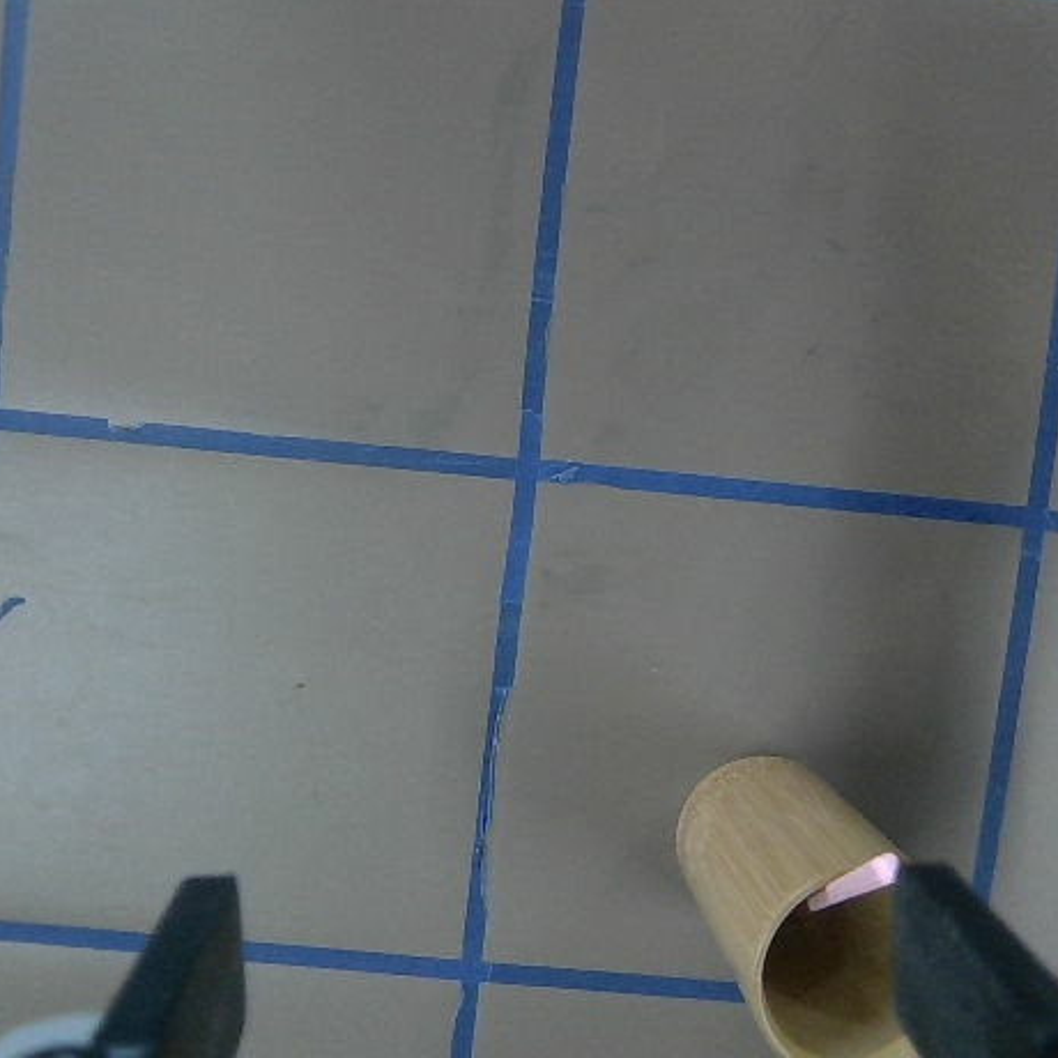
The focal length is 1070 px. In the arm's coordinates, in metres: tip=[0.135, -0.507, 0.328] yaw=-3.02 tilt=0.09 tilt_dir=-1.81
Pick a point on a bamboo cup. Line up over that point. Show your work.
Bamboo cup: pixel (764, 833)
Spot straight below the gripper: (486, 615)
Gap right in the image ≈ 0.106 m
Gap up in the image ≈ -0.080 m
Image right, in the arm's axes = (cos(yaw), sin(yaw)) = (cos(-3.02), sin(-3.02)) = (-0.993, -0.121)
Image up, in the arm's axes = (-sin(yaw), cos(yaw)) = (0.121, -0.993)
Move = gap right * image right + gap up * image up = 0.106 * (-0.993, -0.121) + (-0.080) * (0.121, -0.993) = (-0.115, 0.067) m
New position = tip + move = (0.135, -0.507) + (-0.115, 0.067) = (0.020, -0.440) m
Distance to move = sqrt((-0.115)^2 + 0.067^2) = 0.133 m
Lined up already (within 0.02 m)? 0.133 >= 0.02, so no
